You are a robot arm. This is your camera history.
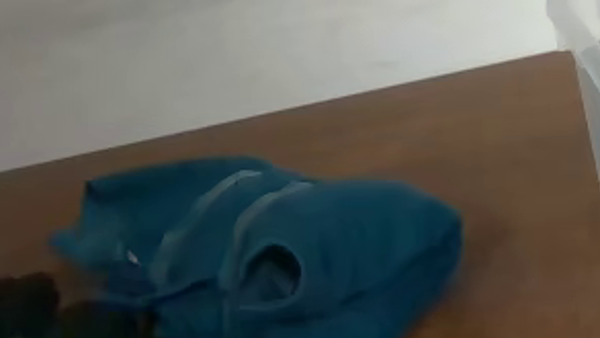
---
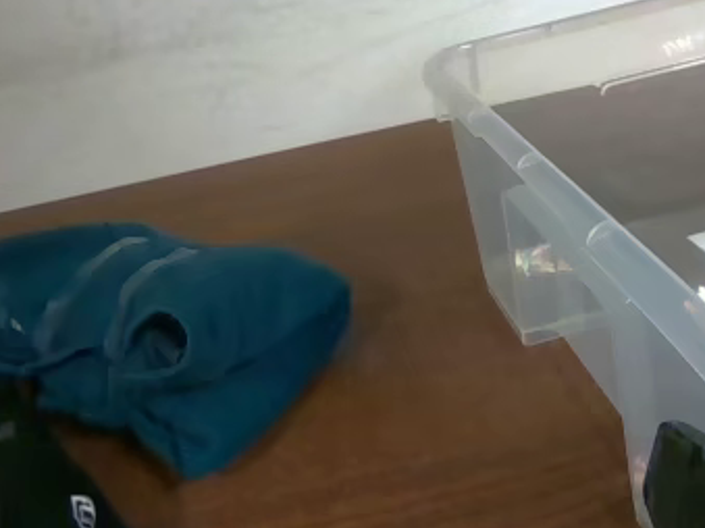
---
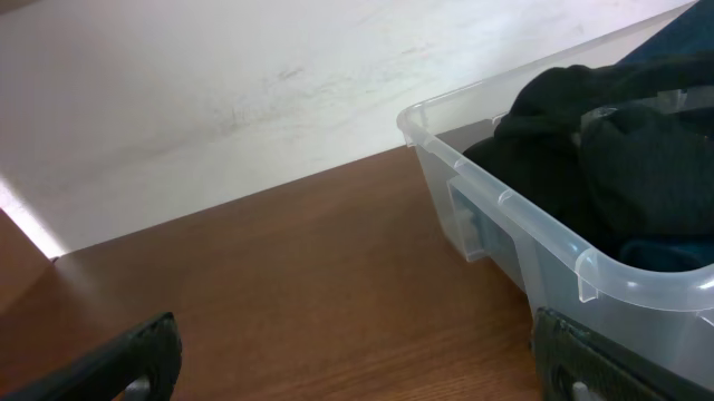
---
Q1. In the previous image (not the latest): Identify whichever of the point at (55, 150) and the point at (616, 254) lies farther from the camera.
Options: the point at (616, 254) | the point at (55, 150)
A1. the point at (55, 150)

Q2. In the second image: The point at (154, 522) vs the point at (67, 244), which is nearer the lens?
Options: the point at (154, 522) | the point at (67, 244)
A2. the point at (154, 522)

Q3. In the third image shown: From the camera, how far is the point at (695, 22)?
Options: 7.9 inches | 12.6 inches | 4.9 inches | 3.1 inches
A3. 12.6 inches

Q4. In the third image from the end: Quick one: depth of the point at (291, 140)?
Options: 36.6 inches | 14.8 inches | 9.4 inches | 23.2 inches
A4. 23.2 inches

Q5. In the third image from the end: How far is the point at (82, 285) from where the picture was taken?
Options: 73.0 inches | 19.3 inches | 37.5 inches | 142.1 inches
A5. 19.3 inches

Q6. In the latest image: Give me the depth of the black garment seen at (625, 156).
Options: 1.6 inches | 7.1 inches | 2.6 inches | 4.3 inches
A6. 7.1 inches

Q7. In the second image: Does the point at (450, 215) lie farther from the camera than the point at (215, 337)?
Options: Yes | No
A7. Yes

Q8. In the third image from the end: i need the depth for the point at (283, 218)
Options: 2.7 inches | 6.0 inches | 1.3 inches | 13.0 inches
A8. 13.0 inches

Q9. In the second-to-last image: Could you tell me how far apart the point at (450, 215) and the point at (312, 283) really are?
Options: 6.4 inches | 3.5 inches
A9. 6.4 inches

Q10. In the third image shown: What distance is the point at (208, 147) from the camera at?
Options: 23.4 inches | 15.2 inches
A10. 23.4 inches

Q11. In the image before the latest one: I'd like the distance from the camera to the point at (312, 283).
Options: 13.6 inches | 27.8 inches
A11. 13.6 inches

